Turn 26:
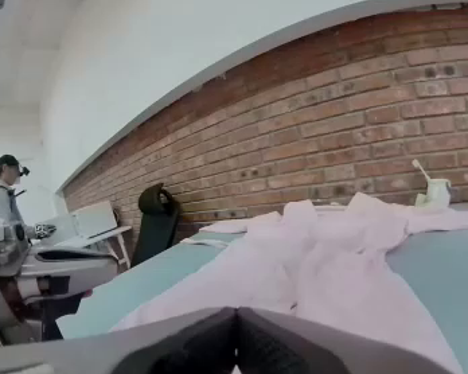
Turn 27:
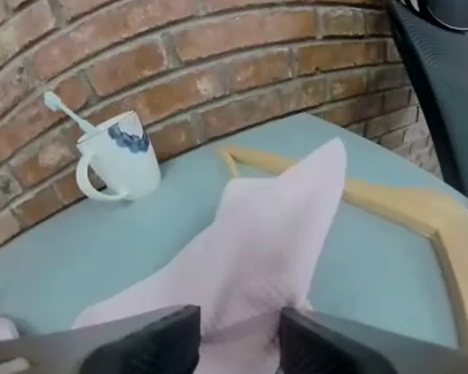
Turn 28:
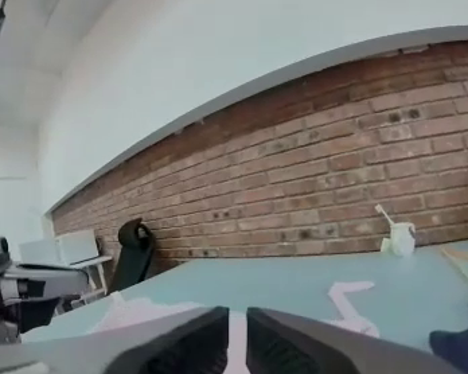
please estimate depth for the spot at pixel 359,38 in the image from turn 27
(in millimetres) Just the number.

310

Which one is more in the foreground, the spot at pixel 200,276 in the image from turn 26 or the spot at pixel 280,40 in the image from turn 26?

spot at pixel 200,276 in the image from turn 26

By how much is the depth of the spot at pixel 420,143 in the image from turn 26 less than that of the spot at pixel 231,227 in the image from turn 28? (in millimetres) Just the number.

370

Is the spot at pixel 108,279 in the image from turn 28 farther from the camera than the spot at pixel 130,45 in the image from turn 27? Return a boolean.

true

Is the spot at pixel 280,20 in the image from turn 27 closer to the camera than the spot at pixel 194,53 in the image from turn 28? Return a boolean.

true

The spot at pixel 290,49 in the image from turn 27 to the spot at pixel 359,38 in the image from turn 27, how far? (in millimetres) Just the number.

163

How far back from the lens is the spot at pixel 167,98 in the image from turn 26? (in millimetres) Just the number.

988

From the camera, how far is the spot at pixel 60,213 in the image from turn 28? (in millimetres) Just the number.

2492

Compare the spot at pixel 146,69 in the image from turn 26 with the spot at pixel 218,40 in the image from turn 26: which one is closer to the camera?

spot at pixel 218,40 in the image from turn 26

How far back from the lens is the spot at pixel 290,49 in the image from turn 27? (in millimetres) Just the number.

291

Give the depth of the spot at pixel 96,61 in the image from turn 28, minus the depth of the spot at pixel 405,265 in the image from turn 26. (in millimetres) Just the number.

1111

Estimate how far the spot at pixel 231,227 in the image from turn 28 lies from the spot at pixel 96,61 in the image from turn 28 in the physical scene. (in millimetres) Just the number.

1775

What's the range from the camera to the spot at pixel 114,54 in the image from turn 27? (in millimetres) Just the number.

222

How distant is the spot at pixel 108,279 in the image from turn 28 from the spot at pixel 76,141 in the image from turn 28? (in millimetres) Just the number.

1300

